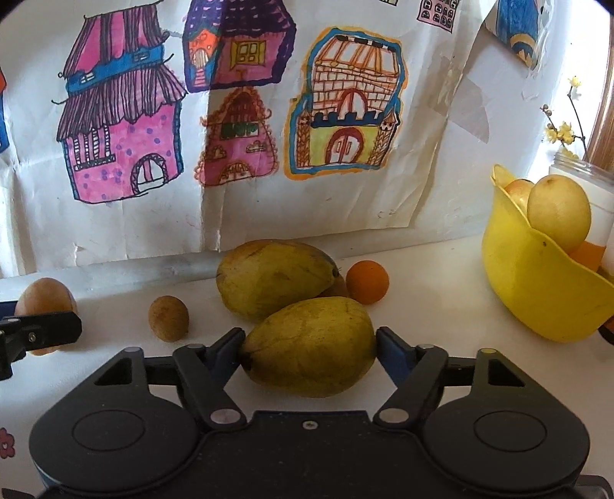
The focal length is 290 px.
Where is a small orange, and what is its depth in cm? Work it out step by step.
Position in the image: (367, 282)
Edges: (348, 271), (386, 293)
Apparent span = √((386 - 348)² + (293 - 271)²) = 44 px
Actual span ≈ 3.3 cm
Distance from the camera = focal length · actual span / apparent span = 290 · 3.3 / 44 = 21.8 cm
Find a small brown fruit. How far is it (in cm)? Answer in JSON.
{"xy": [169, 319], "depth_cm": 15.5}
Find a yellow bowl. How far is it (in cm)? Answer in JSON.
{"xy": [537, 284], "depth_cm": 17.6}
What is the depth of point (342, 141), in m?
0.17
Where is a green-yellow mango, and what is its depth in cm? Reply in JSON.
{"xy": [309, 347], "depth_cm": 11.2}
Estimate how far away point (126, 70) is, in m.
0.10
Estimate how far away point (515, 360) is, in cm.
18.5
